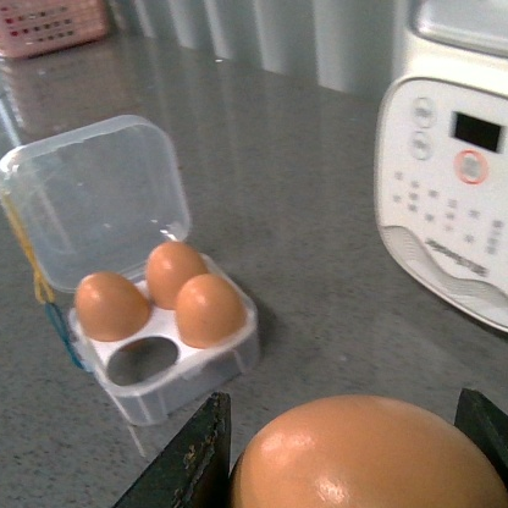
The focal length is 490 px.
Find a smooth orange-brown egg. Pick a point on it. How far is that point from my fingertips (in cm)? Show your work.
Where the fingertips would meet: pixel (334, 408), depth ≈ 10.0 cm
Smooth orange-brown egg: pixel (359, 489), depth ≈ 7.0 cm
Ahead = object depth − fingertip depth = 7.0 − 10.0 = -3.0 cm
Right of the fingertips ≈ 0.1 cm
Down from the fingertips ≈ 0.5 cm
Straight-line distance = √(ahead² + right² + down²) = √((-3.0)² + 0.1² + 0.5²) = 3.0 cm
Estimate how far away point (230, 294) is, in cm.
28.8
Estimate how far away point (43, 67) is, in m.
1.013
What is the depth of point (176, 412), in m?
0.291
